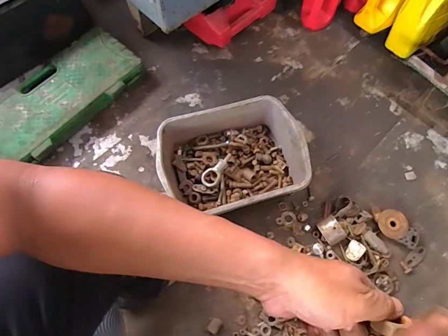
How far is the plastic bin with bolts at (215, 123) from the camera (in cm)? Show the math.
Endpoints: (157, 176), (306, 140)
True size ≈ 39.1 cm
Apparent size = sqrt((306 - 157)^2 + (176 - 140)^2) = 153 px
Focal length ≈ 310 px
Depth = focal length * true size / apparent size = 310 * 39.1 / 153 = 79.2 cm
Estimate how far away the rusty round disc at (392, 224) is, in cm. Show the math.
Endpoints: (377, 224), (409, 224)
True size ≈ 7.9 cm
Apparent size = 409 - 377 = 32 px
Depth = focal length * true size / apparent size = 310 * 7.9 / 32 = 76.5 cm
